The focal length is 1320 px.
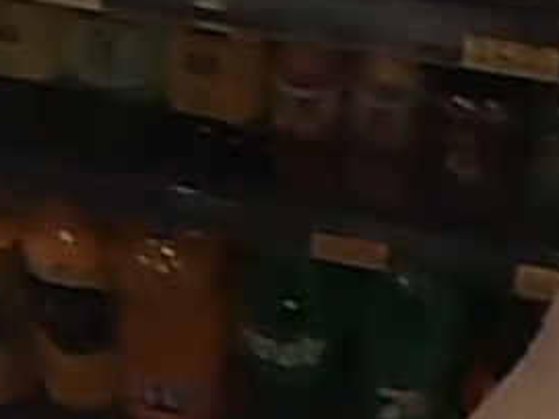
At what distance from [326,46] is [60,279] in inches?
16.51

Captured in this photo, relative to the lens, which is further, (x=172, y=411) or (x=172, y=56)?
(x=172, y=411)

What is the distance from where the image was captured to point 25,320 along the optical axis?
1230mm

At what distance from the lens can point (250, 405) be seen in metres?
1.223

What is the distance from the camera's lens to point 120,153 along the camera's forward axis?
106.8cm

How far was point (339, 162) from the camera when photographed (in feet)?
3.288

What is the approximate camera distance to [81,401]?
129.6cm

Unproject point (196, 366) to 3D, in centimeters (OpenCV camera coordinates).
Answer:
(-7.6, 14.3, 121.0)

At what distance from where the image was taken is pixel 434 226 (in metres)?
1.031

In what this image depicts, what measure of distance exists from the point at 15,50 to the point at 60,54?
0.040m

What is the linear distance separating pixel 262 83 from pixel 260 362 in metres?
0.311

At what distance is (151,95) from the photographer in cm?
101.3

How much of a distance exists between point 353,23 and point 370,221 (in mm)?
220

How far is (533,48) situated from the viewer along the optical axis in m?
0.838

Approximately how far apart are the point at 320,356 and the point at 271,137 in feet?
0.766

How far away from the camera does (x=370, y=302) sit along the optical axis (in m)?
1.097

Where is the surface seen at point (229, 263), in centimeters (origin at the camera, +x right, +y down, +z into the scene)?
(-4.2, 4.5, 111.2)

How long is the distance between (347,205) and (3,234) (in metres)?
0.326

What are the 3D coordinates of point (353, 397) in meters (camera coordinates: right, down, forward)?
(0.064, 0.164, 1.179)
